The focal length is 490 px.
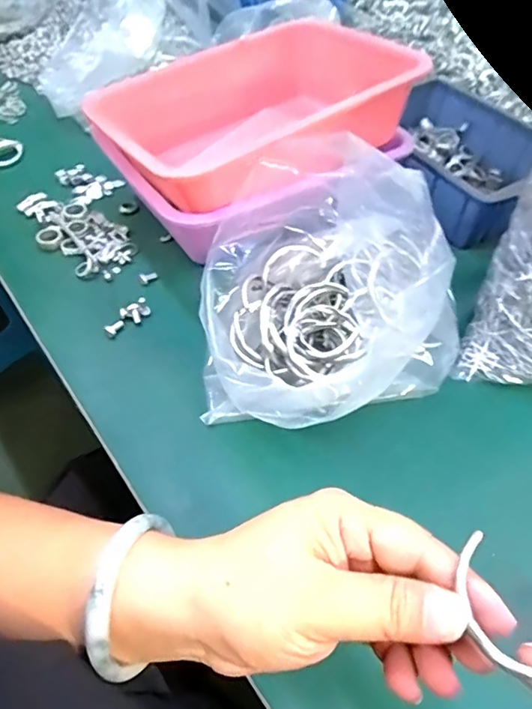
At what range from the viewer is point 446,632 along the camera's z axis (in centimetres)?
17.4

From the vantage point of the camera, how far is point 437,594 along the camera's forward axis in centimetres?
18.0

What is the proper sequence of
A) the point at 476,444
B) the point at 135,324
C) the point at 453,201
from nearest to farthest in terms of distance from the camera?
the point at 476,444 < the point at 135,324 < the point at 453,201

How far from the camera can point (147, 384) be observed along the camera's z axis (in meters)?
0.442

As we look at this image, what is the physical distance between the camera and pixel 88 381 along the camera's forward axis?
0.427 metres

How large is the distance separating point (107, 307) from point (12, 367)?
2.640ft

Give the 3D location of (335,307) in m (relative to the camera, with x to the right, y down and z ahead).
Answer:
(0.054, -0.036, 0.382)

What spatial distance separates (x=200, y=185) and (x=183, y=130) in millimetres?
216

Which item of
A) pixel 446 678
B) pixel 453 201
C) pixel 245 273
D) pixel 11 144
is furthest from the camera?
pixel 11 144

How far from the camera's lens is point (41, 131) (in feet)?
2.194

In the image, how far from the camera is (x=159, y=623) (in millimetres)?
192

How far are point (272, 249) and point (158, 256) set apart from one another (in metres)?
0.190

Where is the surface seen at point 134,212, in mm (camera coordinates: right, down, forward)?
(-150, -162, 560)

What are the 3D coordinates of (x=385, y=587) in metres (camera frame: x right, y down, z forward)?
(0.044, 0.087, 0.183)

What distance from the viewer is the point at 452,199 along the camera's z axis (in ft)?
1.740

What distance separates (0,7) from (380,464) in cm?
95.1

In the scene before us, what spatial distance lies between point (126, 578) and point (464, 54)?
88.0 centimetres

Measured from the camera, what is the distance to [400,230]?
1.379 feet

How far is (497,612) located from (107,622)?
5.86 inches

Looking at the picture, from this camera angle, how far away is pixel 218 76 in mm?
558

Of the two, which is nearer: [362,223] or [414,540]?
[414,540]

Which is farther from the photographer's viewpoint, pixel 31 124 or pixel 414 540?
pixel 31 124
